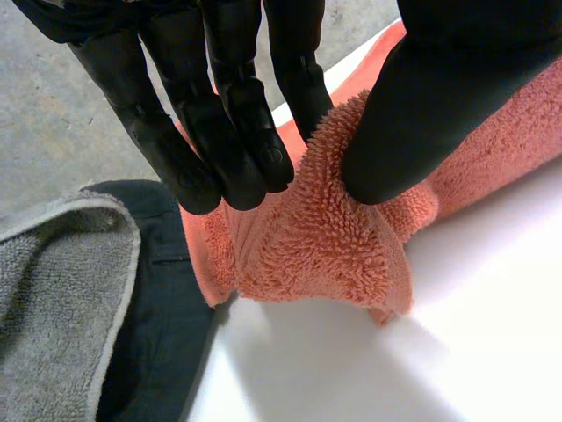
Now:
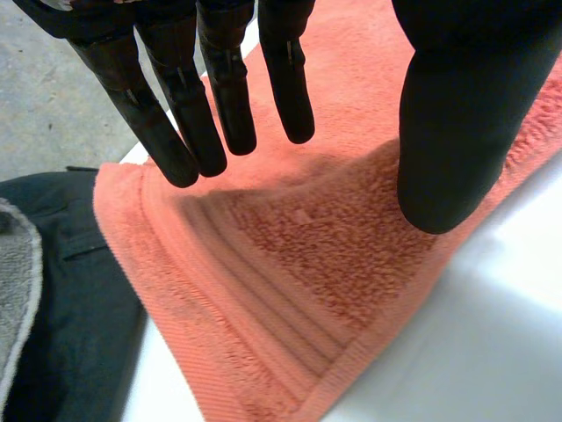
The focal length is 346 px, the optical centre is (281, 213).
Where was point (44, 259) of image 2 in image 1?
[139, 259]
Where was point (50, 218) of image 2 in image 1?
[147, 223]
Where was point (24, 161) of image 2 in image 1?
[108, 158]
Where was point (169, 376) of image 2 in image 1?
[233, 388]
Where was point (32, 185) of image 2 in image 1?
[135, 192]
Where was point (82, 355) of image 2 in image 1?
[158, 351]
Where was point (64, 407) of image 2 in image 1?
[139, 393]
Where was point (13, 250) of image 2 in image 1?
[119, 246]
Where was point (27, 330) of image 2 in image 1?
[121, 318]
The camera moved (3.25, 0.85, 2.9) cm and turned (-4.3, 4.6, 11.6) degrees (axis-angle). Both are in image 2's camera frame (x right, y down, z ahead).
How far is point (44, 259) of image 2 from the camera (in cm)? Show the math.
In image 1: (139, 259)
Lens distortion: small
Without the rotation = (139, 259) rotated by (4.3, -4.6, -11.6) degrees = (117, 265)
Disparity in x = 117 − 44 = 73 px
Pixels from centre = 117 − 281 = -164 px
Depth = (focal length × move right − pixels from centre × move ahead) ÷ disparity = (346 × 3.25 − (-164) × 2.9) ÷ 73 = (1124.5 − (-475.6)) ÷ 73 = 1600.1 ÷ 73 = 21.9 cm
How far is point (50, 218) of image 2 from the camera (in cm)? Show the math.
In image 1: (147, 223)
Lens distortion: small
Without the rotation = (147, 223) rotated by (4.3, -4.6, -11.6) degrees = (117, 228)
Disparity in x = 117 − 50 = 67 px
Pixels from centre = 117 − 281 = -164 px
Depth = (focal length × move right − pixels from centre × move ahead) ÷ disparity = (346 × 3.25 − (-164) × 2.9) ÷ 67 = (1124.5 − (-475.6)) ÷ 67 = 1600.1 ÷ 67 = 23.9 cm
